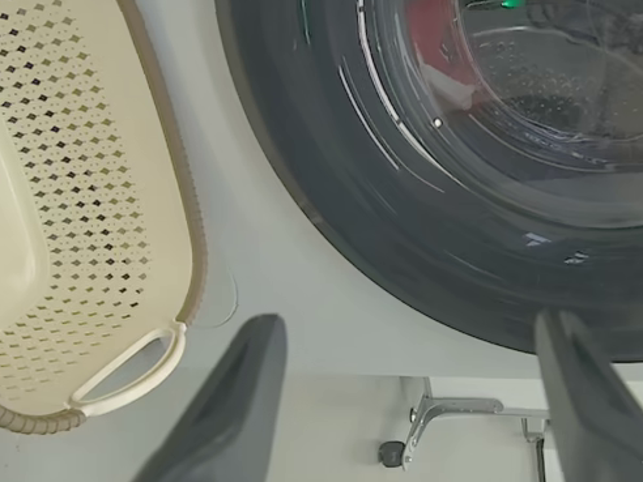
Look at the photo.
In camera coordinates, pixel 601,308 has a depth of 40.8 cm.
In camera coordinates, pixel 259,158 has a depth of 47.3 cm.
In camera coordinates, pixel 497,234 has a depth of 43.4 cm.
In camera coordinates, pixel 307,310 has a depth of 52.3 cm.
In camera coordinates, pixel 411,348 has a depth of 51.7 cm.
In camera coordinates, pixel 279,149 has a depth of 41.8 cm.
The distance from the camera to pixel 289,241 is 49.8 cm.
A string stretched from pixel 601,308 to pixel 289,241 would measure 23.2 cm.
